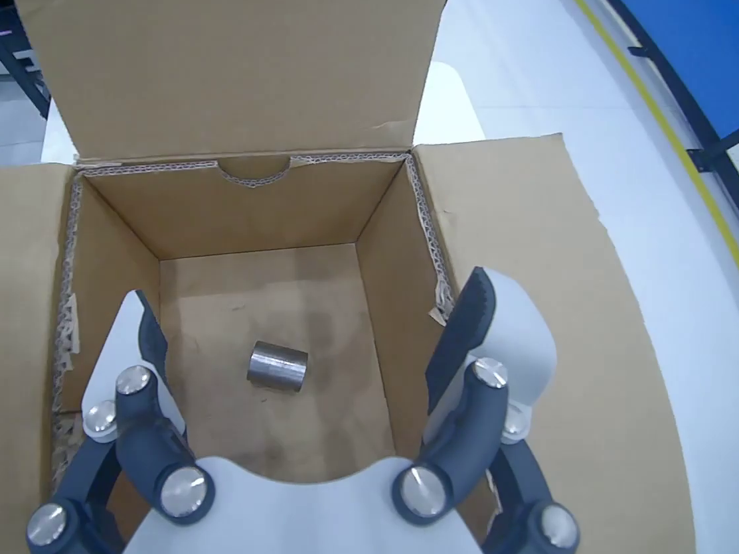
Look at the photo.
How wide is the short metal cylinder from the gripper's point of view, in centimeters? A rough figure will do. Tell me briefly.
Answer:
My estimate is 5 cm.
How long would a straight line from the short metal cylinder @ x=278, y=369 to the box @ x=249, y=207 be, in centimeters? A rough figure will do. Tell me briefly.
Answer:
I'd say 14 cm.
